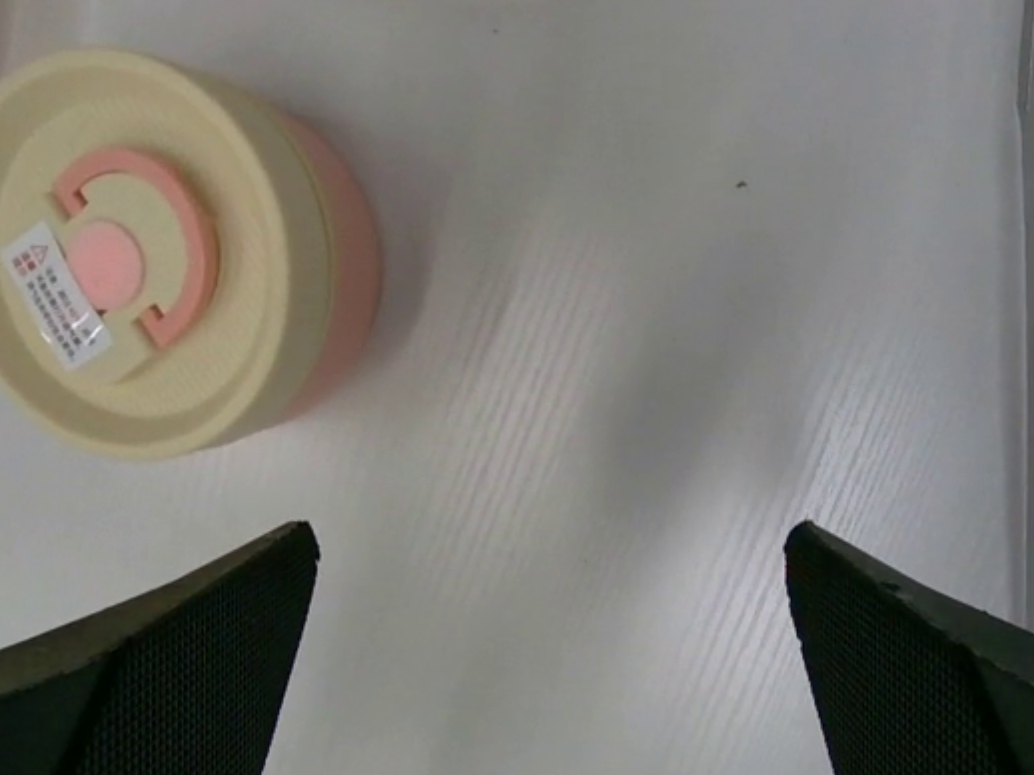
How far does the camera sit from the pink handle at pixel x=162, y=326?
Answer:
About 8.7 inches from the camera.
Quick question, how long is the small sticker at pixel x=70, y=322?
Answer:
close to 1.6 inches
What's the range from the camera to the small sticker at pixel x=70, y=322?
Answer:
The depth is 8.9 inches.
